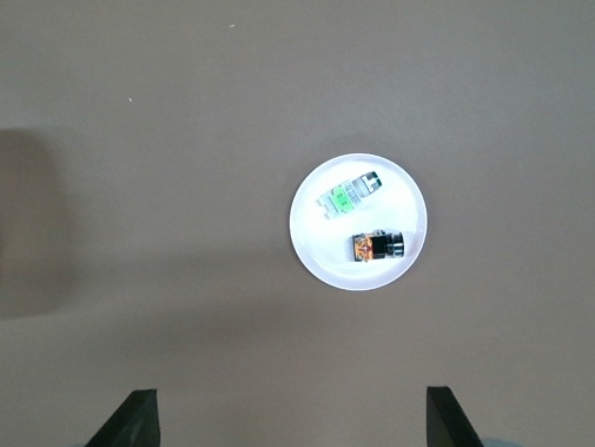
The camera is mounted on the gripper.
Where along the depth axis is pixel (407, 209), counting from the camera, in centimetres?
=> Approximately 61.2 centimetres.
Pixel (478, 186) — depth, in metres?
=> 0.612 metres.
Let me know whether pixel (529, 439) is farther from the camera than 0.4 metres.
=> Yes
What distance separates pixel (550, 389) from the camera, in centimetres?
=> Roughly 63.6 centimetres.
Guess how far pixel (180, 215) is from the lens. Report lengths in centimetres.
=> Somewhere near 63.3 centimetres.
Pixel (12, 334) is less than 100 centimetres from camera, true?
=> Yes
